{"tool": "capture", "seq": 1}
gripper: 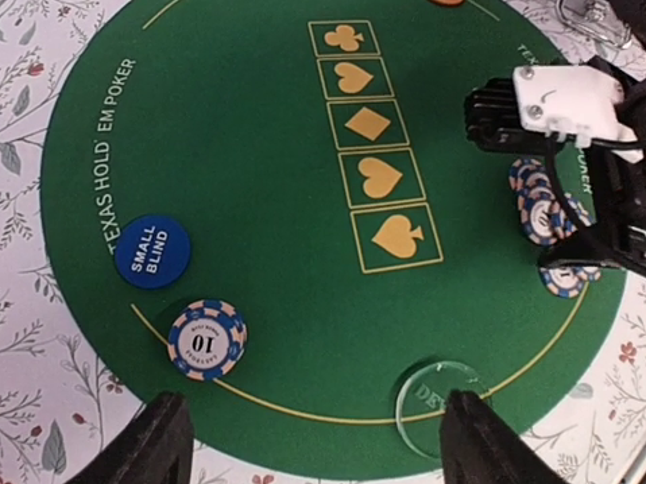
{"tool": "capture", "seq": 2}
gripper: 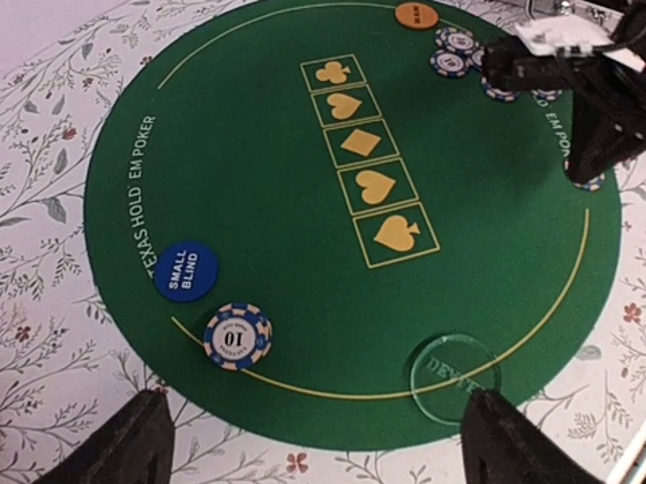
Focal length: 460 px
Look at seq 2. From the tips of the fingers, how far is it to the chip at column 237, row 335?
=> 19.4 cm
